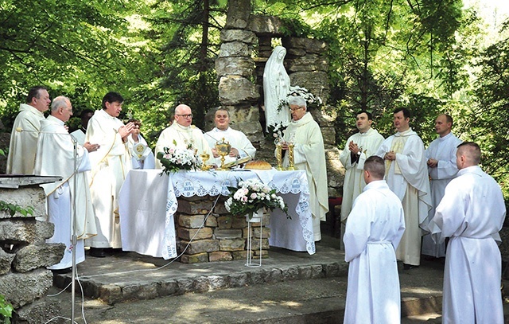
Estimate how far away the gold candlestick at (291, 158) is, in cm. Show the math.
Endpoints: (289, 143), (291, 170)
Real size ≈ 36.5 cm
Size in the image = √((291 − 289)² + (170 − 143)²) = 27 px
Focal length ≈ 700 px
Distance = focal length × real size ÷ size in the image = 700 × 36.5 ÷ 27 = 946.3 cm
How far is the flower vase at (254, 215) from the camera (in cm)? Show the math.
Endpoints: (246, 220), (263, 213)
Real size ≈ 21.6 cm
Size in the image = √((263 − 246)² + (220 − 213)²) = 18 px
Distance = focal length × real size ÷ size in the image = 700 × 21.6 ÷ 18 = 840.0 cm
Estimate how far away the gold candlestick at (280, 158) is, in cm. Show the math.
Endpoints: (279, 142), (280, 170)
Real size ≈ 37.5 cm
Size in the image = √((280 − 279)² + (170 − 142)²) = 28 px
Distance = focal length × real size ÷ size in the image = 700 × 37.5 ÷ 28 = 937.5 cm
